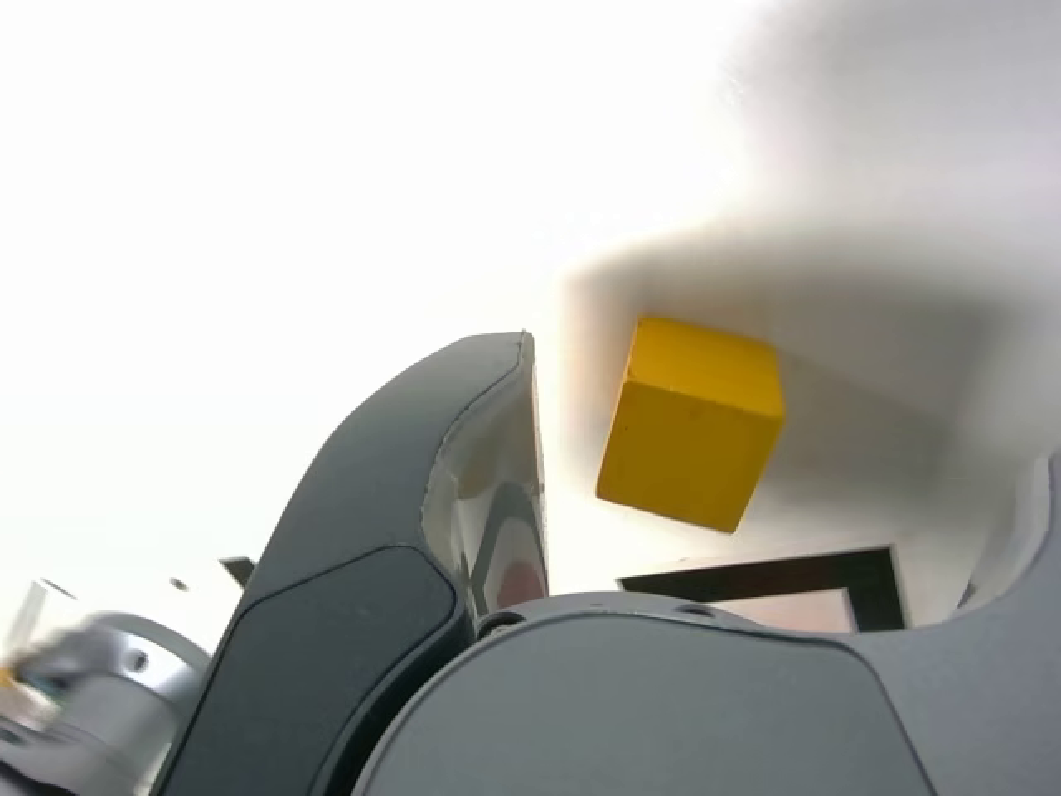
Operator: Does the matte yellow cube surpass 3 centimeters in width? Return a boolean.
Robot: true
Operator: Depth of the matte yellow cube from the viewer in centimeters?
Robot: roughly 16.3 centimeters
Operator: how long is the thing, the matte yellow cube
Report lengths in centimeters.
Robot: roughly 5.6 centimeters
